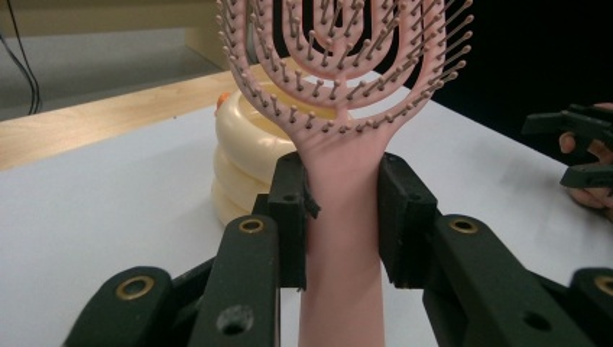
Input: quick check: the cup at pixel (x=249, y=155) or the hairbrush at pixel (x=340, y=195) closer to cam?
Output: the hairbrush
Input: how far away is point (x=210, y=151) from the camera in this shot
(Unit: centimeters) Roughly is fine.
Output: 32 centimeters
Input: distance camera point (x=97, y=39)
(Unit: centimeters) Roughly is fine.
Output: 174 centimeters
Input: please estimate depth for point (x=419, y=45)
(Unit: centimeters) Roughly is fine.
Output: 9 centimeters
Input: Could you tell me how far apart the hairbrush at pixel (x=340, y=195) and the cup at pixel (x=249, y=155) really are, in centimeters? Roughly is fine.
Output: 11 centimeters
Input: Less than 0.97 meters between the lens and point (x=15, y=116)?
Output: no
